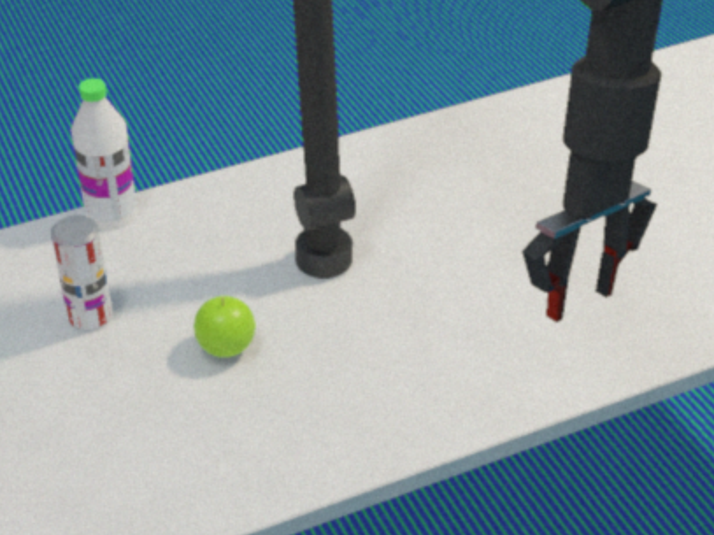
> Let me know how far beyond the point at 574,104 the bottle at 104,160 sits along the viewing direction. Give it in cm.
~62 cm
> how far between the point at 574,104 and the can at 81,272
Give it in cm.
~67 cm
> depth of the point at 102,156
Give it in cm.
~140 cm
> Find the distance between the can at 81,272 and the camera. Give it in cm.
~127 cm
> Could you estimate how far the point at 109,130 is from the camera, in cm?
~138 cm
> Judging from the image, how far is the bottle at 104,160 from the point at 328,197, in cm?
~28 cm
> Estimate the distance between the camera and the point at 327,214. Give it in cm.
~135 cm
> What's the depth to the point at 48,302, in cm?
~136 cm
